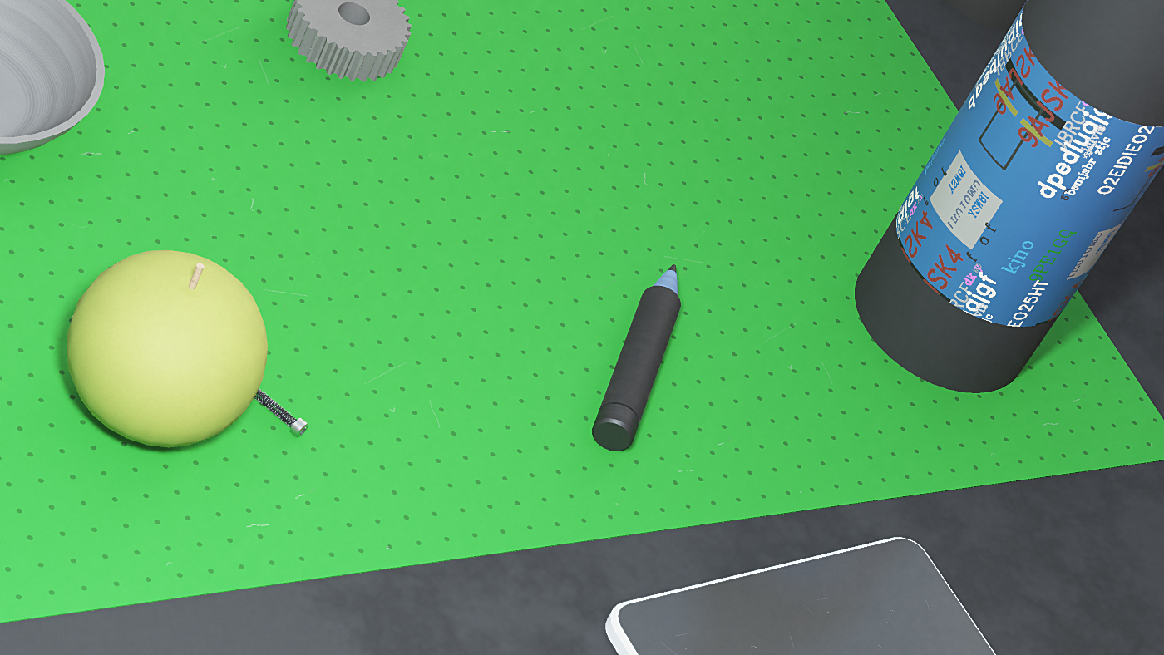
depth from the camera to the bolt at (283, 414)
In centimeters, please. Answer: Maybe 106.1 centimeters.
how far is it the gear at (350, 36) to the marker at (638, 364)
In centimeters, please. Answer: Somewhere around 18.4 centimeters.
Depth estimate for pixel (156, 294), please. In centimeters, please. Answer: It's 100.0 centimeters away.
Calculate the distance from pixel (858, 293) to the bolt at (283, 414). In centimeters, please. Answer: About 27.1 centimeters, straight-line.
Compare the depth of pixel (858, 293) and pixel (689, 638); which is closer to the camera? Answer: Going with pixel (689, 638).
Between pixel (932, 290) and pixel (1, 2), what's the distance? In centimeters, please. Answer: Best guess: 37.1 centimeters.
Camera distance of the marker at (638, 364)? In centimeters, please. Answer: I'd estimate 112.8 centimeters.
